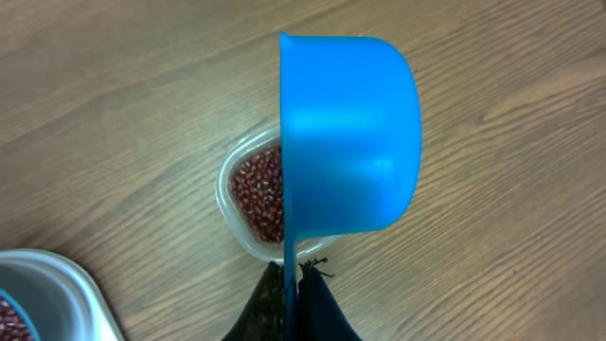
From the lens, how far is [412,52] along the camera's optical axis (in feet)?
1.26

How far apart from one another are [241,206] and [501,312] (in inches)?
13.60

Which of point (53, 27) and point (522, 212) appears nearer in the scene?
point (53, 27)

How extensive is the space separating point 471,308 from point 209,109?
38.9cm

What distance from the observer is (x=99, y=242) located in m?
0.31

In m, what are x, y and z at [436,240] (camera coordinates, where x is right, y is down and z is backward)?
(0.165, 0.086, -0.370)

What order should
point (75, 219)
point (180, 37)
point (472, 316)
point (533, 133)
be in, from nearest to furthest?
point (75, 219) → point (180, 37) → point (472, 316) → point (533, 133)

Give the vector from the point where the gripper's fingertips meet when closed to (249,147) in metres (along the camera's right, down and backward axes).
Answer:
(-0.046, -0.054, -0.182)

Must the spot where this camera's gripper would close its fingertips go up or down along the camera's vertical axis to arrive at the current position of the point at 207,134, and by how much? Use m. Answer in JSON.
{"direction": "up", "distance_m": 0.072}

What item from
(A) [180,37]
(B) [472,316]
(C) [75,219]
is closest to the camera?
(C) [75,219]

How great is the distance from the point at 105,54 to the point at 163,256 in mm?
225

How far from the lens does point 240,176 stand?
0.29 m

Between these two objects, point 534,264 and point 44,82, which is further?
point 534,264

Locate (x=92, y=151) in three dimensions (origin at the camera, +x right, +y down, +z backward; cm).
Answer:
(-21.8, -1.9, -31.9)

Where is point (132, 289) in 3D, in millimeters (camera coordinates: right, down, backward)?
(-174, 124, -314)

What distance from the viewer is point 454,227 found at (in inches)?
14.73

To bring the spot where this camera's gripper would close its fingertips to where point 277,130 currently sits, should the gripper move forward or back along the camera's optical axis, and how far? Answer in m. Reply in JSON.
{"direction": "forward", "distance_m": 0.187}

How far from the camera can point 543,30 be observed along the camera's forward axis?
0.42m

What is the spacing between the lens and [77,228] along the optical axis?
311mm

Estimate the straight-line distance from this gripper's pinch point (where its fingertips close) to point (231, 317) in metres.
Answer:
0.27

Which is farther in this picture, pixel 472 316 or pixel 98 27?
pixel 472 316

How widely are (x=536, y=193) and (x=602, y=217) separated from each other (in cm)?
10.3

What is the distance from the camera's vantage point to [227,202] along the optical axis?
0.27 meters

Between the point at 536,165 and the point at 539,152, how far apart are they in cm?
1.7

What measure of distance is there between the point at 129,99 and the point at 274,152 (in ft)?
0.56

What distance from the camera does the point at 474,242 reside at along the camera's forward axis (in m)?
0.38

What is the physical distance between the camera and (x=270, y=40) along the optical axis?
35.7 centimetres
